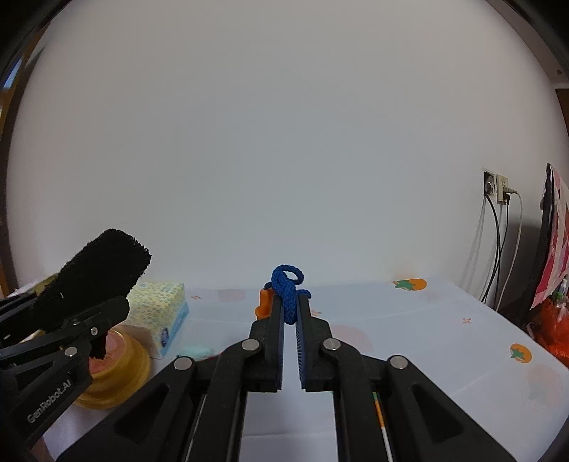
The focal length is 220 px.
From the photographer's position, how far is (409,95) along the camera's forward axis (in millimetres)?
339

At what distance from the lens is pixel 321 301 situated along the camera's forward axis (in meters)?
0.385

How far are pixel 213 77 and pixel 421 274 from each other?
630 millimetres

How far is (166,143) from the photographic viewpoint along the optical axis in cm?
34.4

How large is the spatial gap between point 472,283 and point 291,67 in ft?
2.477

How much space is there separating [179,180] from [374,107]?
40.2 centimetres

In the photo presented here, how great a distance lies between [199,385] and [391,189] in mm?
445

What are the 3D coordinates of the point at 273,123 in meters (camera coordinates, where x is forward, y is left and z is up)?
(0.351, 0.025, 0.215)

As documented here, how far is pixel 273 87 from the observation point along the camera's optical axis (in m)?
0.328

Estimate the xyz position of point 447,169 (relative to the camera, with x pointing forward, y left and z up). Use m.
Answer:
(0.396, -0.374, 0.176)

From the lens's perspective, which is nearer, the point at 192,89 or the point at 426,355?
the point at 426,355

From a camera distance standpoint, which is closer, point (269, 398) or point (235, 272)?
point (269, 398)

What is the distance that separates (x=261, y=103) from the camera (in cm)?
33.7

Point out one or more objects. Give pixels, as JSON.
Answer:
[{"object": "blue cord", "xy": [286, 295]}]

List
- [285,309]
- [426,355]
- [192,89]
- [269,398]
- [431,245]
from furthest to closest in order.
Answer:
[431,245] > [192,89] > [426,355] > [269,398] > [285,309]

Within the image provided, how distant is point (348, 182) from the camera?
392 mm

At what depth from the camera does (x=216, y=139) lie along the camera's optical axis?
0.352 meters

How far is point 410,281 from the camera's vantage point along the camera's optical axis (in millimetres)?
443
